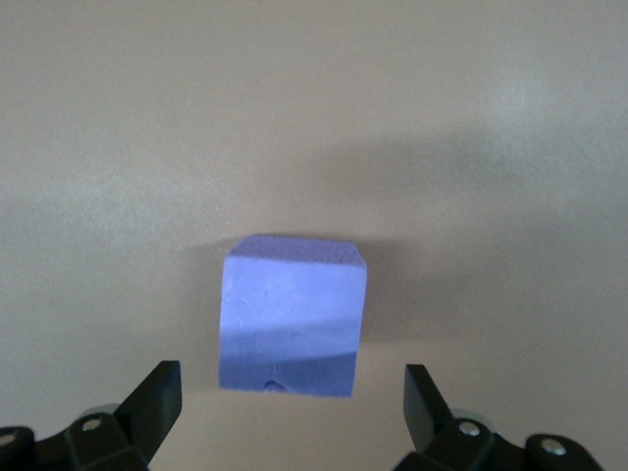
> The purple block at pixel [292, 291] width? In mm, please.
Looks like 59 millimeters.
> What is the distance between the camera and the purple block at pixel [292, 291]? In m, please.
Roughly 0.159 meters from the viewpoint.
